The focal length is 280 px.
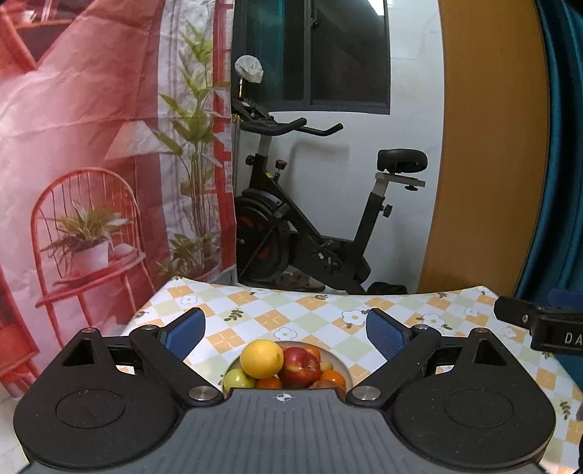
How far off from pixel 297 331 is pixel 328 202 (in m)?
1.043

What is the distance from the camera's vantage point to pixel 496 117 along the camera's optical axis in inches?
19.96

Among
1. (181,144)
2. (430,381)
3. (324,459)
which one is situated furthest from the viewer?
(181,144)

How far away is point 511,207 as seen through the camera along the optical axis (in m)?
0.552

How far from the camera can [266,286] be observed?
1.492 meters

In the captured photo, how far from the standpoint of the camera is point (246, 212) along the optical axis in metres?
1.366

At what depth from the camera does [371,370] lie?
1.354 feet

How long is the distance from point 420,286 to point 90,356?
32.65 inches

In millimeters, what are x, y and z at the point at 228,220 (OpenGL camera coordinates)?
(-290, 76, -1265)

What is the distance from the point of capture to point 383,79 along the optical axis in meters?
1.199

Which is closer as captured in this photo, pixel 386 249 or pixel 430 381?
pixel 430 381

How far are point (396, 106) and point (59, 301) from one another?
155.3 cm

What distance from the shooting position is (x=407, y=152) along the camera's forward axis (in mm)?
860

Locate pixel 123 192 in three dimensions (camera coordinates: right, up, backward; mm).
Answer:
(-552, 150, -783)

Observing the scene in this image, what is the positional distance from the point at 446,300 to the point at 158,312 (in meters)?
0.680

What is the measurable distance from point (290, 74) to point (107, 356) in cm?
179.2

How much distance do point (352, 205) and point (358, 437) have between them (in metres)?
1.408

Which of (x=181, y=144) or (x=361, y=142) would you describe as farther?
(x=361, y=142)

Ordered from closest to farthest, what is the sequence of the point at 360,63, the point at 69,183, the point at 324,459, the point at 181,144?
the point at 324,459 < the point at 69,183 < the point at 181,144 < the point at 360,63

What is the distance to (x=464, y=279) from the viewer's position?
0.678 metres

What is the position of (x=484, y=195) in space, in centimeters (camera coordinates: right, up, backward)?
(50.1, 11.1, -58.7)

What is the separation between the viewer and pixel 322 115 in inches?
52.64

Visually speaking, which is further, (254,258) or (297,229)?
(254,258)
